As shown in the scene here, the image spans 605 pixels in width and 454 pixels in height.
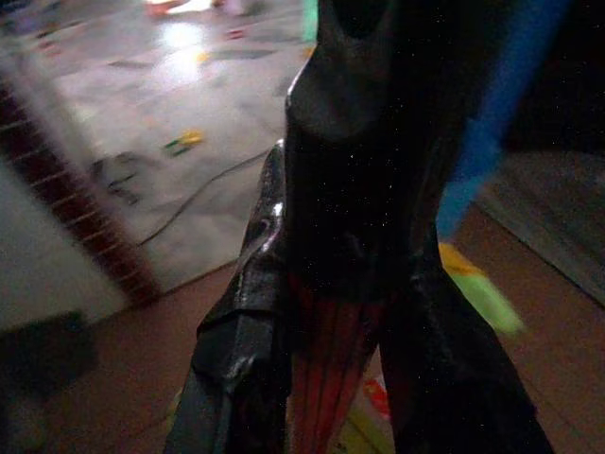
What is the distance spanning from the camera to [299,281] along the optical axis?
69 millimetres

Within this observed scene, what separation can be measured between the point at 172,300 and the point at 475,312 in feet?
3.046

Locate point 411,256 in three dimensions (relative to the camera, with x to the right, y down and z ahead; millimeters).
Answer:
(18, 5, 65)

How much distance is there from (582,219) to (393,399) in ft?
3.740

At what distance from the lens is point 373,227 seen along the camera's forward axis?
0.191 ft

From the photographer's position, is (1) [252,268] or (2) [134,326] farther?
(2) [134,326]

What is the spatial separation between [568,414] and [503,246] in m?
0.381

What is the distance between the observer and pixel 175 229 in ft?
3.436

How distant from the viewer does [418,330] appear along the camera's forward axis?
2.47 inches

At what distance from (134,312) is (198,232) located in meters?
0.256

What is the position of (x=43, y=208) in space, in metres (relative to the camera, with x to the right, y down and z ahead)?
(-0.428, -0.028, 0.626)

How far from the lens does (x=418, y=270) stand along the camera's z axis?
0.229 ft

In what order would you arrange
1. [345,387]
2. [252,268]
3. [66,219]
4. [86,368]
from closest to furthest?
[252,268], [345,387], [66,219], [86,368]

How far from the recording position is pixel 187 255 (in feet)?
3.242

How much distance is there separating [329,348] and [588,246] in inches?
42.74

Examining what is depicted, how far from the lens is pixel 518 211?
3.312ft

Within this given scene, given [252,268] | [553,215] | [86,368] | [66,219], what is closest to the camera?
[252,268]

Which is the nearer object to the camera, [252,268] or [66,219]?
[252,268]

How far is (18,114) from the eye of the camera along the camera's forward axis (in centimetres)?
52.1

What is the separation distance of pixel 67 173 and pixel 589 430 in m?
0.999

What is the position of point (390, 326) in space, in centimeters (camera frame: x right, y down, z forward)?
(1.6, 1.9, 7.3)

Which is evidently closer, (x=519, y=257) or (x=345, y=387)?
(x=345, y=387)

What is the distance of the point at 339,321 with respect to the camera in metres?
0.073
